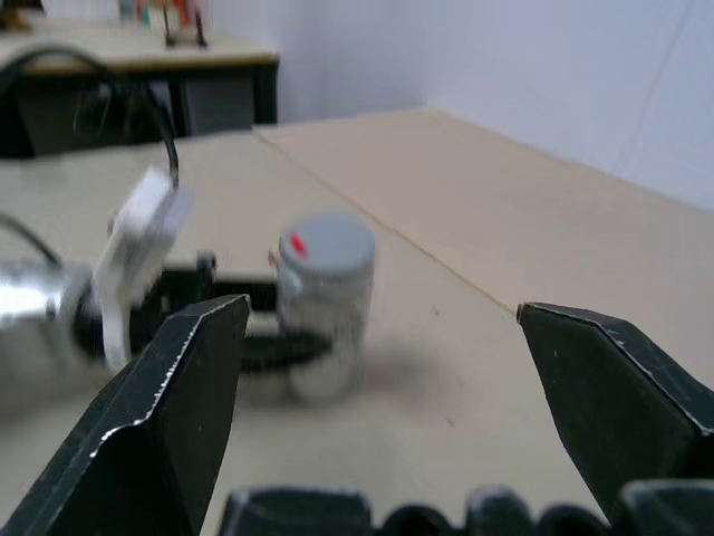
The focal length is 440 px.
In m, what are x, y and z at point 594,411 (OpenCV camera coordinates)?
(0.042, 0.025, 0.075)

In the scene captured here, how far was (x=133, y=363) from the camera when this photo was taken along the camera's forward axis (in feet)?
0.217

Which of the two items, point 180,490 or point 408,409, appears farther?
point 408,409

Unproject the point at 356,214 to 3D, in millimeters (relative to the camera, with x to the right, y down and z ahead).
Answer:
(8, -60, 492)

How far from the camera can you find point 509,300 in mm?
374

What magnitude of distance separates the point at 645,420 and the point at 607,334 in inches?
0.56

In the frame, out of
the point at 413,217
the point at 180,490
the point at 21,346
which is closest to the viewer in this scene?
the point at 180,490

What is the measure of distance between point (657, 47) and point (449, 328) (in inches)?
20.29

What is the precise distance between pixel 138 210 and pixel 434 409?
0.201 meters

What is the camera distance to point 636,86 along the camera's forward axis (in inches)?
23.27

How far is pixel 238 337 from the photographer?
0.313 ft

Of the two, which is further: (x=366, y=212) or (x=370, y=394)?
(x=366, y=212)

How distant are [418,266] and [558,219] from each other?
214mm

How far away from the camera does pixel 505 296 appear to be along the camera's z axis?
1.245 ft

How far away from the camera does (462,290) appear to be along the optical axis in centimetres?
38.3

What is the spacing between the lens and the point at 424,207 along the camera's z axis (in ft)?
1.687

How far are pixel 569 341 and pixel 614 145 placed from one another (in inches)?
26.65

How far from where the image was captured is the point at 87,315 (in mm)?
223

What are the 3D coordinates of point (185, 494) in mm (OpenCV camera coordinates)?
(-24, 34, 65)

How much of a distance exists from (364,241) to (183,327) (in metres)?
0.174

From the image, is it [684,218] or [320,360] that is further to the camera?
[684,218]

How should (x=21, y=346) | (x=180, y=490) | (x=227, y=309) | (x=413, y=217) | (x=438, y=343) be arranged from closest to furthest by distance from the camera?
(x=180, y=490) → (x=227, y=309) → (x=21, y=346) → (x=438, y=343) → (x=413, y=217)

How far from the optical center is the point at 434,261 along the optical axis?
0.419 m
